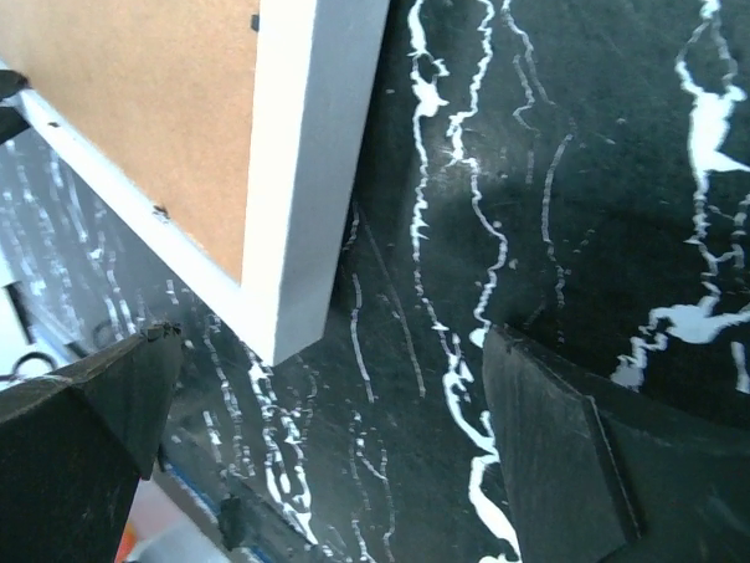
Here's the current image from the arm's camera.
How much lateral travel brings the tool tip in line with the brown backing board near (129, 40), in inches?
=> Left: 3 in.
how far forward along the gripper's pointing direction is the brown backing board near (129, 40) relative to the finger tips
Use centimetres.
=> 11 cm.
